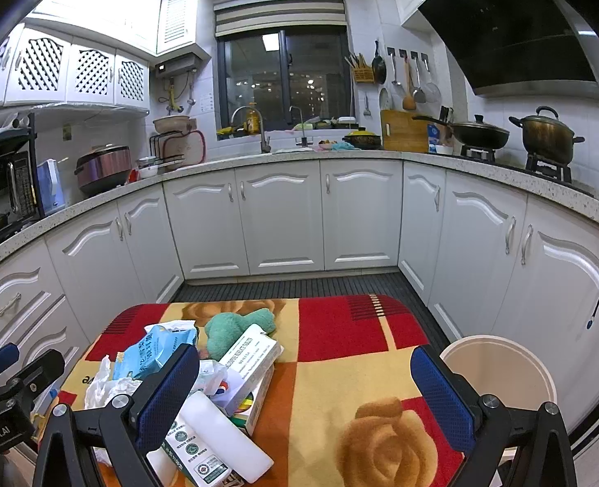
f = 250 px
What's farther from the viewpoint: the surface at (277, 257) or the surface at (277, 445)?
the surface at (277, 257)
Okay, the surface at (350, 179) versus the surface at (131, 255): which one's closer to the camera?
the surface at (131, 255)
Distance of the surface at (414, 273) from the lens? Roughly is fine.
1.3 meters
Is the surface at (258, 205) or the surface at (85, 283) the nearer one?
the surface at (85, 283)
